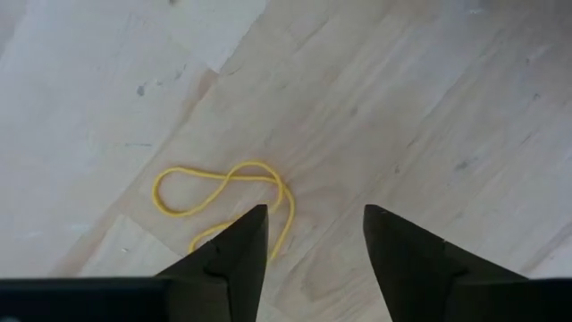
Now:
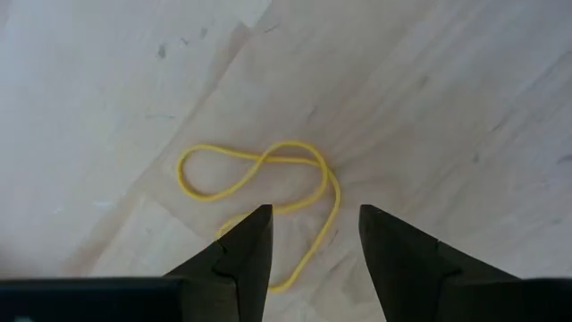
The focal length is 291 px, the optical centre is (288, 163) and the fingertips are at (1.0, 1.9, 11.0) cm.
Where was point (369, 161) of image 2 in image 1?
[316, 175]
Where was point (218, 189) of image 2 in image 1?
[190, 206]
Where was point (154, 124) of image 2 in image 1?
[132, 152]
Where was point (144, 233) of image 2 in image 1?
[121, 251]
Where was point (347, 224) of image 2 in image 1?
[302, 231]
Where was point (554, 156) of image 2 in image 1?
[454, 163]
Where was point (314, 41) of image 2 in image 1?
[268, 81]
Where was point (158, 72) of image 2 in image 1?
[137, 108]
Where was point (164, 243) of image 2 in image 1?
[140, 260]
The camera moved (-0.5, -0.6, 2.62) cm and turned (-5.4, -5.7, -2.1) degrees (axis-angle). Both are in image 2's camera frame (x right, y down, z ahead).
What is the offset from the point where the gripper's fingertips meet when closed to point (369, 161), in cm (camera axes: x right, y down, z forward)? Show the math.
Match in image 1: (316, 175)
Lens distortion: small, but the point shifts too little to triangulate reliably
Estimated depth: about 12.0 cm
Right of the camera = (x - centre x) * depth / focal length = (369 - 288) * 12.0 / 291 = 3.3 cm
Down from the camera = (y - centre y) * depth / focal length = (161 - 163) * 12.0 / 291 = -0.1 cm
From the fingertips = (right, down, depth) - fingertips = (3.3, -0.1, 12.0) - (1.0, 1.9, 11.0) = (2.3, -2.0, 1.0) cm
Between the fingers? no
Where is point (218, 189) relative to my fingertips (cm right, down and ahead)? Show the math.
Match in image 1: (190, 206)
Lens distortion: small
Corrected for the turn = (190, 206) rotated by (5.4, 5.7, 2.1) degrees = (221, 175)
Disparity in y = 175 - 189 = -14 px
Pixels from centre = 175 - 163 = 12 px
Depth = (focal length * move down - pixels from centre * move ahead) / disparity = (291 * (-0.6) - 12 * 2.62) / (-14) = (-174.6 - 31.44) / (-14) = -206.04 / (-14) = 14.7 cm
Right of the camera = (x - centre x) * depth / focal length = (218 - 288) * 14.7 / 291 = -3.5 cm
Down from the camera = (y - centre y) * depth / focal length = (189 - 163) * 14.7 / 291 = 1.3 cm
From the fingertips = (right, down, depth) - fingertips = (-3.5, 1.3, 14.7) - (1.0, 1.9, 11.0) = (-4.5, -0.6, 3.7) cm
Between the fingers? no
